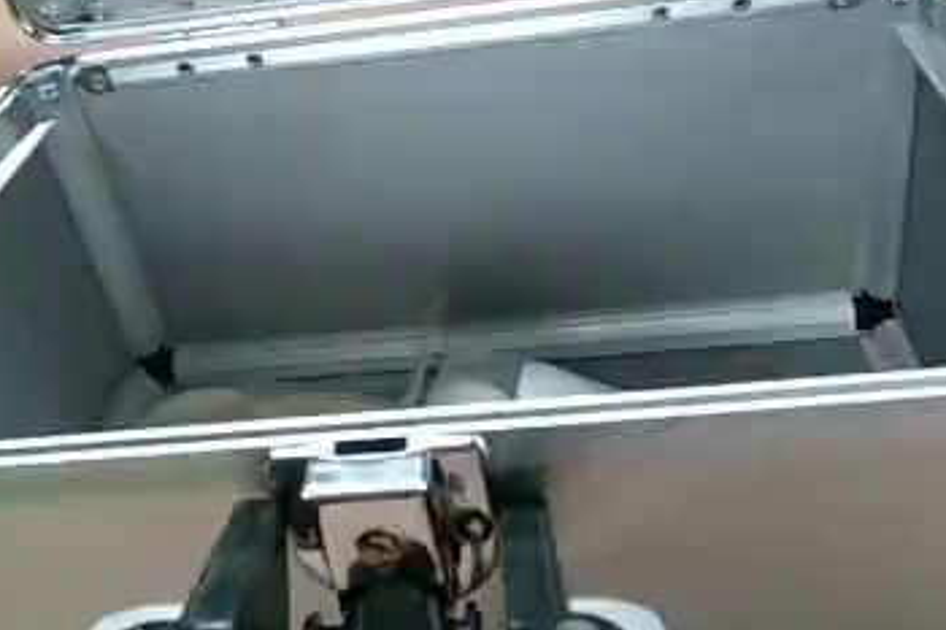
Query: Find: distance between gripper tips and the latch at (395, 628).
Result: 13 mm
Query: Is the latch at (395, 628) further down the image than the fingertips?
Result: yes
